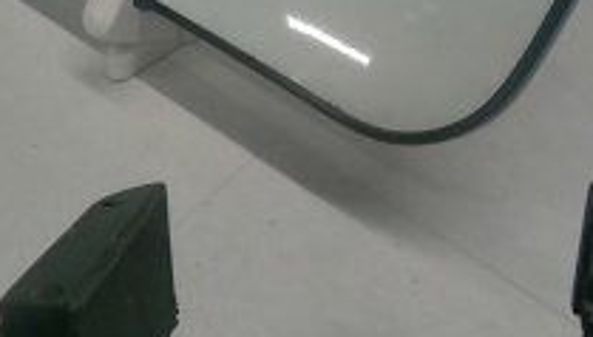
1. Would the spot at pixel column 18, row 174 be more than 400mm from the camera in this shot? Write 1 for yes and 0 for no.
0
2. What's the range from the camera to the spot at pixel column 131, row 4?
Approx. 182mm
3. How far would I have to move to get from the spot at pixel column 18, row 174 to the spot at pixel column 282, row 273 in a straight line?
Approx. 81mm
4. Camera distance of the spot at pixel column 282, row 273?
Approx. 159mm
5. The spot at pixel column 509, row 247: how much farther than the spot at pixel column 472, row 69?
Approx. 25mm
